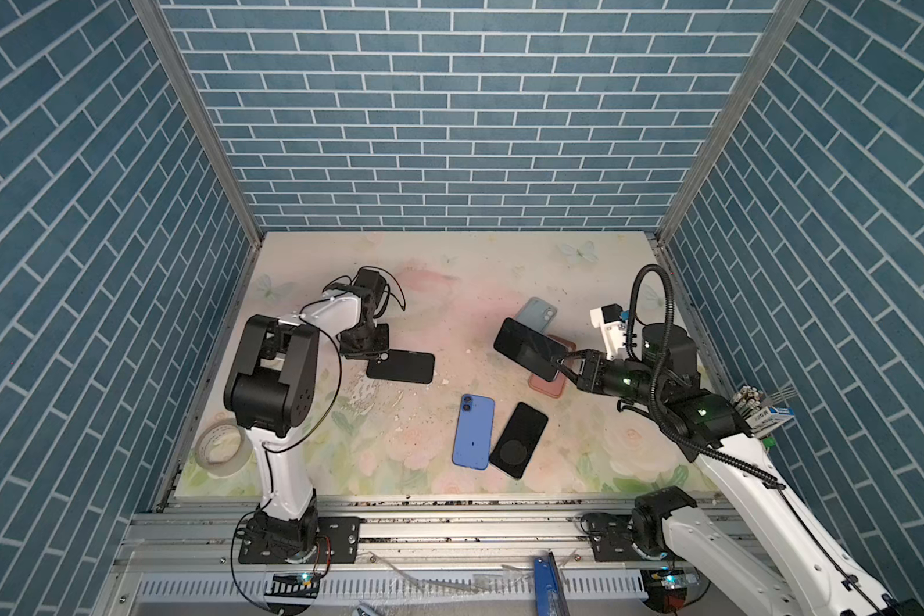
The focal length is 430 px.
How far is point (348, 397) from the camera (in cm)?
92.8
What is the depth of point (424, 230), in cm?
126.0
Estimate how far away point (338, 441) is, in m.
0.869
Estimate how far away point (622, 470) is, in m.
0.834
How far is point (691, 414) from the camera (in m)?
0.541
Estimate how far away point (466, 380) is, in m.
0.957
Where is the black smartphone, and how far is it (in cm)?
(522, 433), 86.8 cm
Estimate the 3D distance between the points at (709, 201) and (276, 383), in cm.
108.3
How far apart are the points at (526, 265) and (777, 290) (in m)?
0.546
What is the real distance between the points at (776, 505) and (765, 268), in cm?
58.6
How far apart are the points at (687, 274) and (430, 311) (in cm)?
71.3
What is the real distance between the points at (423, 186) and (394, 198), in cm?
8.9
